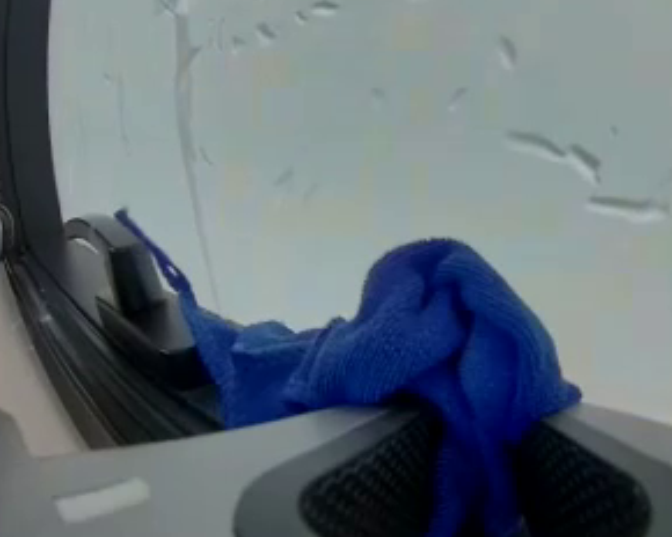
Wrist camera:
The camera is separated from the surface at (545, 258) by 9.6 cm.
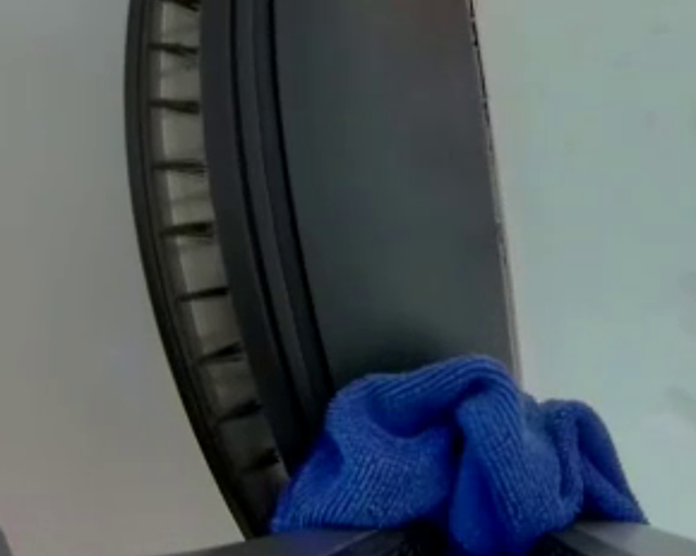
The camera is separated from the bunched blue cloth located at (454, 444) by 8.7 cm.
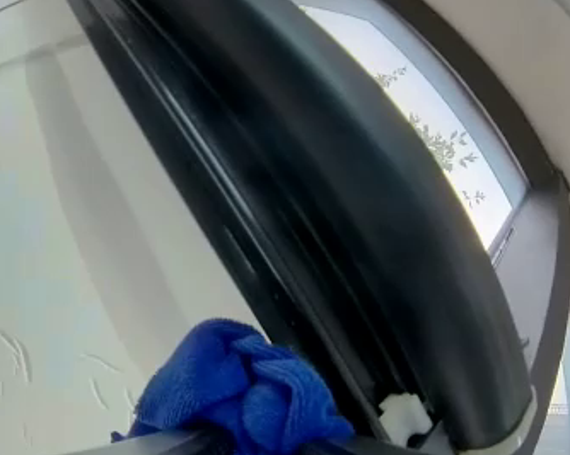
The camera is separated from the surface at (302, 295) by 8.8 cm.
